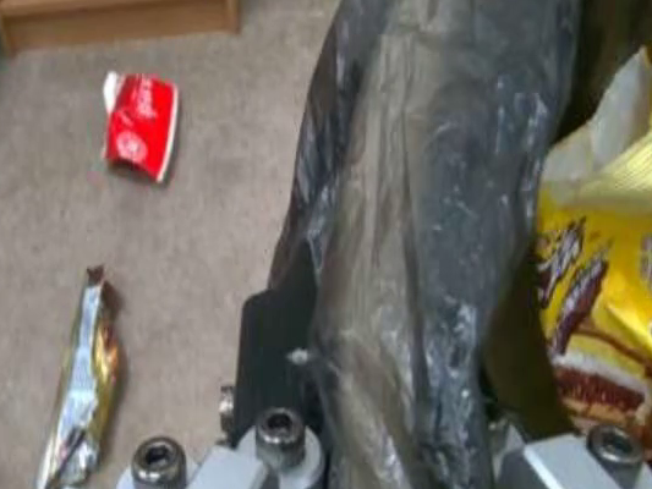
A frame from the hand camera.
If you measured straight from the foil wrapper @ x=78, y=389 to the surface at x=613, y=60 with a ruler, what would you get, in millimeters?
about 549 mm
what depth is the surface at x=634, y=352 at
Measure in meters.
about 0.253 m
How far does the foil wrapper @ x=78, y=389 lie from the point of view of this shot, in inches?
about 24.0 in
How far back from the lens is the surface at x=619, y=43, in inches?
about 8.9 in
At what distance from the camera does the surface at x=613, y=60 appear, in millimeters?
about 230 mm
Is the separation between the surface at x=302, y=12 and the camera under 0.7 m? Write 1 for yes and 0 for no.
0
